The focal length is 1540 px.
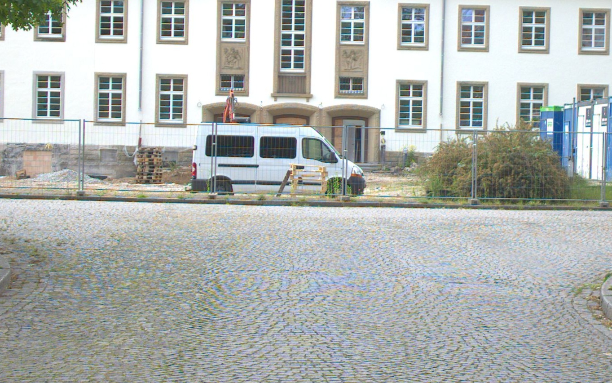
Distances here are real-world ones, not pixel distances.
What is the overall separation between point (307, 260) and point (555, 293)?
3.99 metres

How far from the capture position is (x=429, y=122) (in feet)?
247

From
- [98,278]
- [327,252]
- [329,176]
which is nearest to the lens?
[98,278]

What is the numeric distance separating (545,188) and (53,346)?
31.3 metres

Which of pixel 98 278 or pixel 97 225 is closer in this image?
pixel 98 278

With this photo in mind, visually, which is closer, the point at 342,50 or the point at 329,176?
the point at 329,176

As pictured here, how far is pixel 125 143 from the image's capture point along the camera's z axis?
2961 inches

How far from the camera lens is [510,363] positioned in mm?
11045

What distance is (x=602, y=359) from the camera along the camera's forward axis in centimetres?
1167

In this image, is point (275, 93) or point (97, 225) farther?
point (275, 93)

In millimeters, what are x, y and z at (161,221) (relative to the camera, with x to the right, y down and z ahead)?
(-2691, 564, 28735)

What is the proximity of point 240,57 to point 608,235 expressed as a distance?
48698mm

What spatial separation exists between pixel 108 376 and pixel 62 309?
464 cm

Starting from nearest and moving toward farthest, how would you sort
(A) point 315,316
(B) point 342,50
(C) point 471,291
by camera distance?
(A) point 315,316
(C) point 471,291
(B) point 342,50

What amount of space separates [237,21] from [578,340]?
63264mm

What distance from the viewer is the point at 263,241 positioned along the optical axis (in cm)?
2369

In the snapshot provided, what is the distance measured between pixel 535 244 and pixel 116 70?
52.5 m

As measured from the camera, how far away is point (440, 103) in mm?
75088

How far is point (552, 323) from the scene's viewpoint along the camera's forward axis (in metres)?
13.9

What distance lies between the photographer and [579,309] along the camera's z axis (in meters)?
15.5

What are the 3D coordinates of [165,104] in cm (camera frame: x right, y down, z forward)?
(-689, -421, 7515)

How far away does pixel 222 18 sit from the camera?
74979 mm

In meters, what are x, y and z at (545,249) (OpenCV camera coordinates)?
(3.65, 0.88, 23.44)
